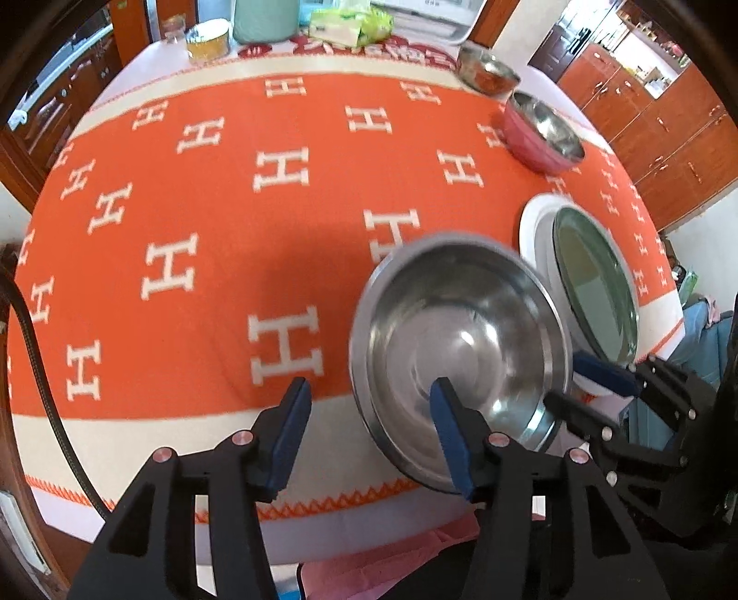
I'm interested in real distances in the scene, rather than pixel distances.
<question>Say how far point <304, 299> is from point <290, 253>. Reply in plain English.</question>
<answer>Measured in 3D, the distance from point <304, 299> to point <290, 253> is 36 millimetres.</answer>
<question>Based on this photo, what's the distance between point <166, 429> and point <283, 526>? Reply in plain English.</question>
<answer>A straight line from point <166, 429> to point <283, 526> would be 98 millimetres long.</answer>
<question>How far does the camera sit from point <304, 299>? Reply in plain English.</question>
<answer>The distance between the lens and point <304, 299> is 182 millimetres.</answer>
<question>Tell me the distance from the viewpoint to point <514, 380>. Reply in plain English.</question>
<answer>The z-distance from the camera to point <514, 380> is 185 millimetres.</answer>
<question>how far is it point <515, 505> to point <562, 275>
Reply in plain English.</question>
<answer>From point <515, 505> to point <562, 275> it is 196 millimetres.</answer>
